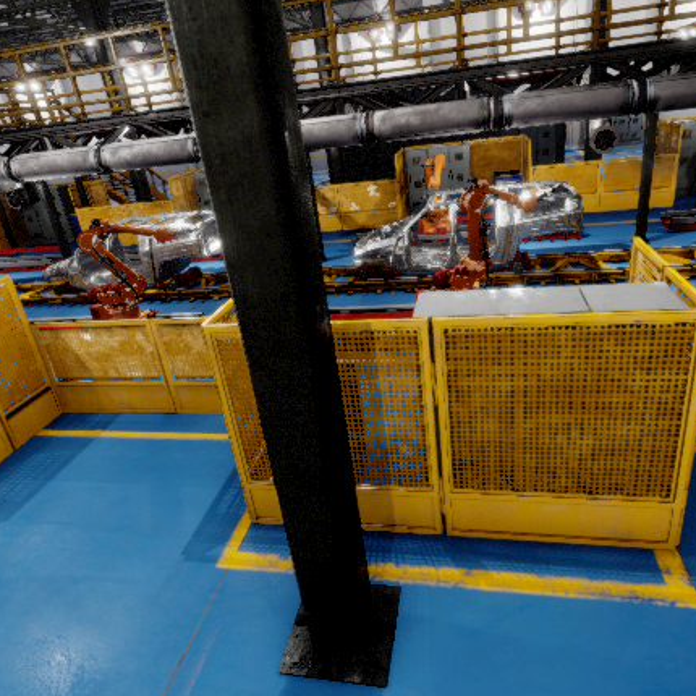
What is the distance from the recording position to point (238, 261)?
2.78 metres

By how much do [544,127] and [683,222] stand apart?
9352 mm

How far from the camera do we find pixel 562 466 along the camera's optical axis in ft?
14.6

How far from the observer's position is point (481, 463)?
15.1 ft

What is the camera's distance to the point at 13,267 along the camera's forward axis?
17.3 meters

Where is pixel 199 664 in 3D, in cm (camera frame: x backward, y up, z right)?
(-422, -247, -116)

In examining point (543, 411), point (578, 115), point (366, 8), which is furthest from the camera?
point (366, 8)

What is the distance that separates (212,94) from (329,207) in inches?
593

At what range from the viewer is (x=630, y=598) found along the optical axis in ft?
13.8

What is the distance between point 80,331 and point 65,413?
1.55 meters

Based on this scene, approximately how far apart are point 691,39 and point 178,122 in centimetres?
943

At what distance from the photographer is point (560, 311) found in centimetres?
402

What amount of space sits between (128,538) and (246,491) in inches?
55.2

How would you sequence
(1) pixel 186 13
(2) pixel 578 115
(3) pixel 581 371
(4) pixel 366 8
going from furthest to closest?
1. (4) pixel 366 8
2. (2) pixel 578 115
3. (3) pixel 581 371
4. (1) pixel 186 13

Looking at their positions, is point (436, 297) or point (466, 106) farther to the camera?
point (466, 106)

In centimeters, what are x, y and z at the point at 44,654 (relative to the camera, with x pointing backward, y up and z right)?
(-449, -254, -252)

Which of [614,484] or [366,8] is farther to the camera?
[366,8]

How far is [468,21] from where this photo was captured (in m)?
27.3

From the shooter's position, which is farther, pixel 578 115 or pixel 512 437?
pixel 578 115

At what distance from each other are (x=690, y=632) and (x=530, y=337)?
247 cm

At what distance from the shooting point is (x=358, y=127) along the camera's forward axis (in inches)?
322

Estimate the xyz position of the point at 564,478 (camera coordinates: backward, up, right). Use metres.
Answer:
(-4.50, -1.11, 1.87)

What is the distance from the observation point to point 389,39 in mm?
28351
